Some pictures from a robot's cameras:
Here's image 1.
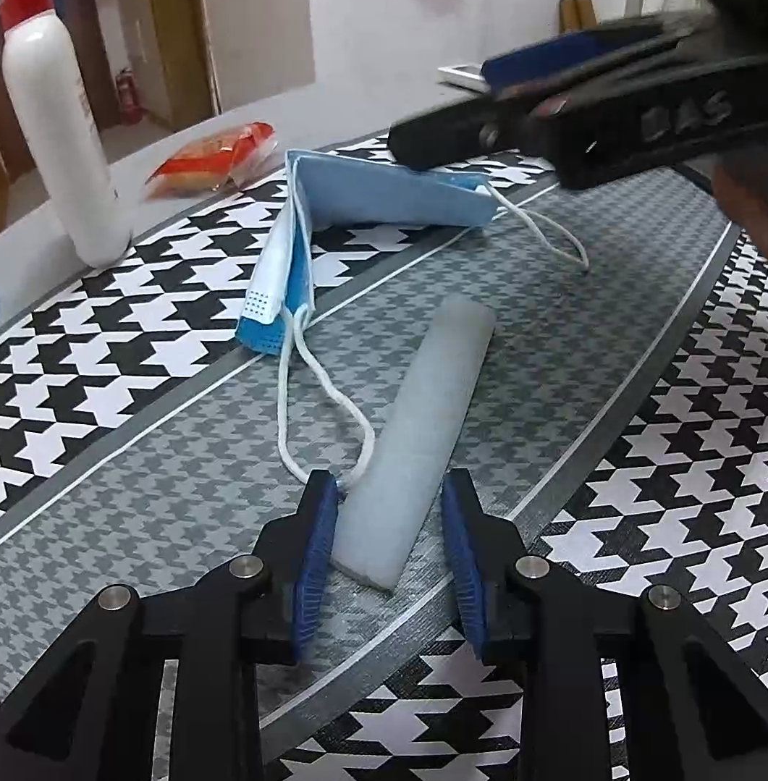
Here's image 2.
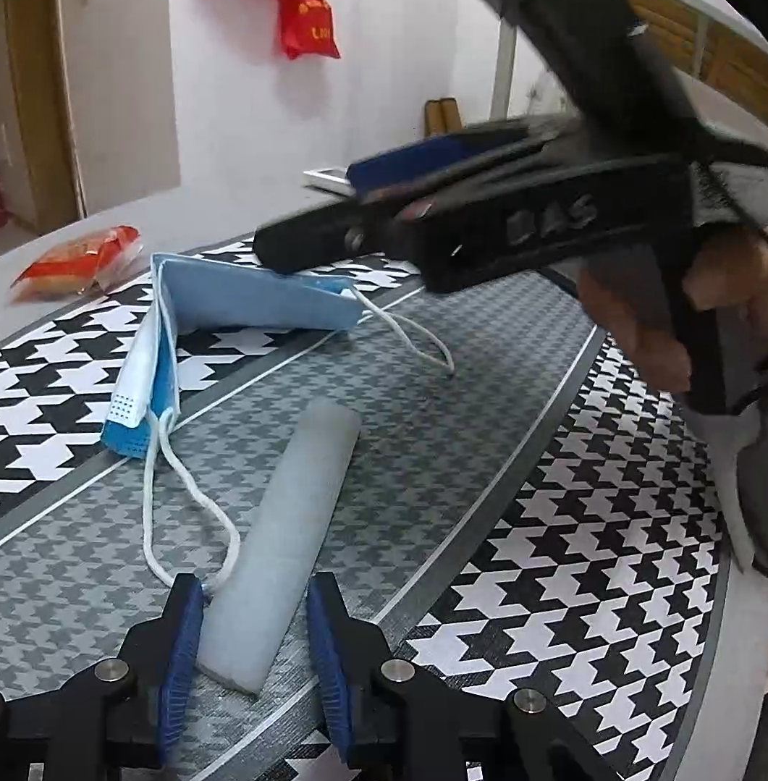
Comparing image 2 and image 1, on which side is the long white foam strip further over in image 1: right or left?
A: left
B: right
B
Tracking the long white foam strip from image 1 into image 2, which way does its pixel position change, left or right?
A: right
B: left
B
